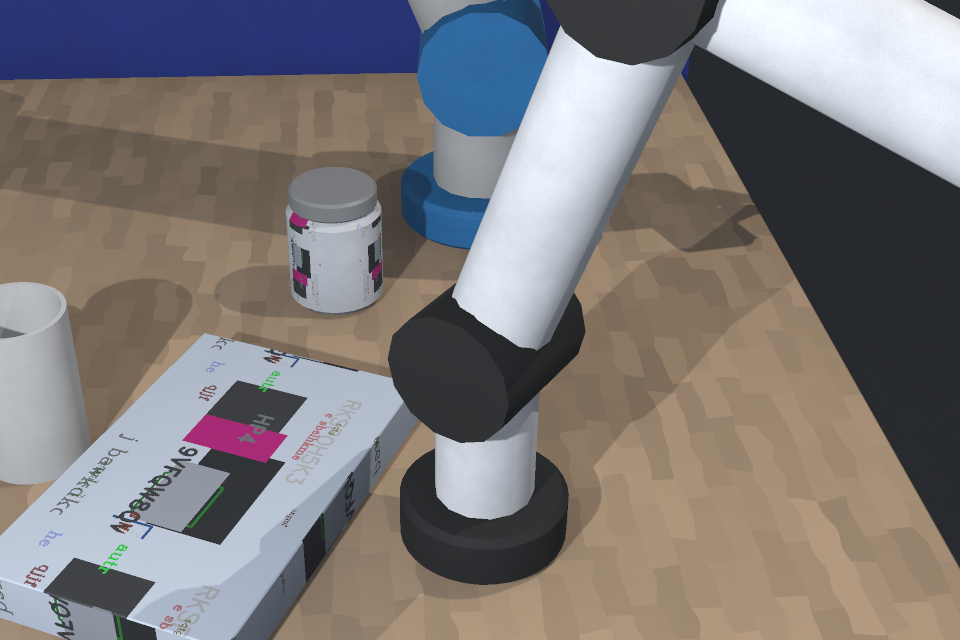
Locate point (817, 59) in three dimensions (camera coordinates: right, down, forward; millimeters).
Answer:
(135, -104, 528)

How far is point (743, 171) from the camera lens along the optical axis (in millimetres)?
3253

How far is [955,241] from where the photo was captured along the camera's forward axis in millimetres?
2978

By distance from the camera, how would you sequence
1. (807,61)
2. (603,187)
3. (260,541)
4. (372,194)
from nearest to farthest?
(807,61)
(603,187)
(260,541)
(372,194)

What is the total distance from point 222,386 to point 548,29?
0.669m

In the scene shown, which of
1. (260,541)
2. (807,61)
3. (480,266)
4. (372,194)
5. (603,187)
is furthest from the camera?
(372,194)

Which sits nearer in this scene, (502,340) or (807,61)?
(807,61)

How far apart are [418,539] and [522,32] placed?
41.7 centimetres

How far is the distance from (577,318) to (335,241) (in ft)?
0.924

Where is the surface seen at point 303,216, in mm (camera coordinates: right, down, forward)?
(-127, -75, 953)

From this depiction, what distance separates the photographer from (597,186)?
614mm

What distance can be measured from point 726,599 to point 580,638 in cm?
9.1

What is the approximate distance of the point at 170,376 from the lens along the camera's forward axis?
86.9 centimetres

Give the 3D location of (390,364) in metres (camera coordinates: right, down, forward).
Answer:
(-0.048, 0.024, 0.713)

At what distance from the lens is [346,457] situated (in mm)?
802

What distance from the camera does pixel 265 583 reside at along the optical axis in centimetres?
71.1

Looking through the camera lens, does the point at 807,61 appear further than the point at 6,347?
No

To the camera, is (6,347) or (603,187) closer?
(603,187)

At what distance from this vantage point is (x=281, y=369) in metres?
0.878

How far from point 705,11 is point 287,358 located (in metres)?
0.451

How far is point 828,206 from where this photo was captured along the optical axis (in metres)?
3.107

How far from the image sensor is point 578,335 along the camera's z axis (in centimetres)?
73.1

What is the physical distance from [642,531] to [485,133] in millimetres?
372
